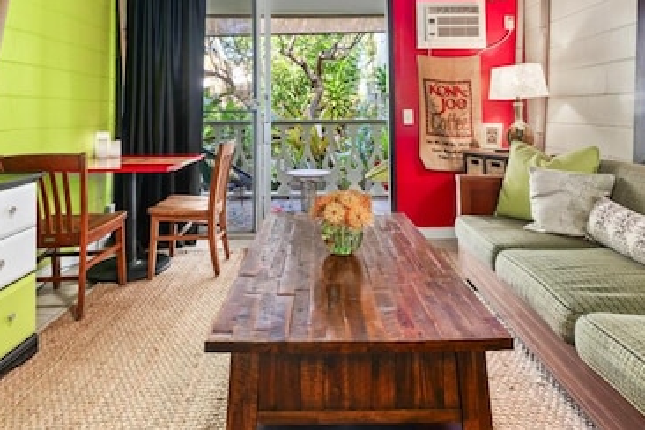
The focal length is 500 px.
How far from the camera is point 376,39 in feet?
20.1

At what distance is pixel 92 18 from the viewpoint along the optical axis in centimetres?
361

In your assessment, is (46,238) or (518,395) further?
(46,238)

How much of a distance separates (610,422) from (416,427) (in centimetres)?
58

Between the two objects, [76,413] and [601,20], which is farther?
[601,20]

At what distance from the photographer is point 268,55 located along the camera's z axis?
13.8ft

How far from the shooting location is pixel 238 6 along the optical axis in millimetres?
4784

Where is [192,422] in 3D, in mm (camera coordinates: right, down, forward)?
(-460, 716, 1816)

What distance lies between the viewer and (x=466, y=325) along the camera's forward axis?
1356 mm

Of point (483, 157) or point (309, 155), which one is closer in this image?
point (483, 157)

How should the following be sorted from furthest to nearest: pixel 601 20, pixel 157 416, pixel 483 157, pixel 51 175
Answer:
pixel 483 157, pixel 601 20, pixel 51 175, pixel 157 416

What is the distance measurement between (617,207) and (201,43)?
317 cm

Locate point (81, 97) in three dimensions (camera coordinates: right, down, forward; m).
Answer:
(-1.79, -0.88, 3.54)

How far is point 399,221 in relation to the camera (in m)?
2.64

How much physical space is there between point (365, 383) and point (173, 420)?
841mm

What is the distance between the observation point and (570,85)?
11.5ft

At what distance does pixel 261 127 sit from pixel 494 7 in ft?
7.24

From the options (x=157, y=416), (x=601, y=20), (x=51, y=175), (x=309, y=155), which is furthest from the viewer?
(x=309, y=155)

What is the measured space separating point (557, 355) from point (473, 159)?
227 centimetres

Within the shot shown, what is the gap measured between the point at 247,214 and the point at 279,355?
3874 mm

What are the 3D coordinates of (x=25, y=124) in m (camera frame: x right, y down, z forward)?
(-1.80, -0.56, 2.89)

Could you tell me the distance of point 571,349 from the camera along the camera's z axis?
1.80 m

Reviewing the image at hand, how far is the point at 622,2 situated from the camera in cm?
284
